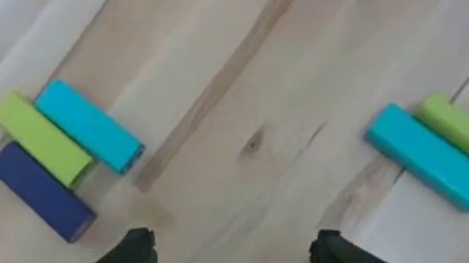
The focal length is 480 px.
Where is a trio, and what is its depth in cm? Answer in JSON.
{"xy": [61, 162], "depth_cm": 30.9}
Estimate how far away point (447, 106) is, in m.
0.276
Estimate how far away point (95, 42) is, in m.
0.337
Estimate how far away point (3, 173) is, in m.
0.314
